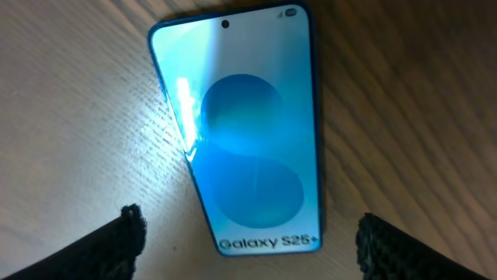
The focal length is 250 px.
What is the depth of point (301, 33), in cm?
11.0
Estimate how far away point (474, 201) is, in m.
0.160
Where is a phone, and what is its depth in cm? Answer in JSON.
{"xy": [234, 57], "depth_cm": 11.7}
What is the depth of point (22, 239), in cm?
20.0
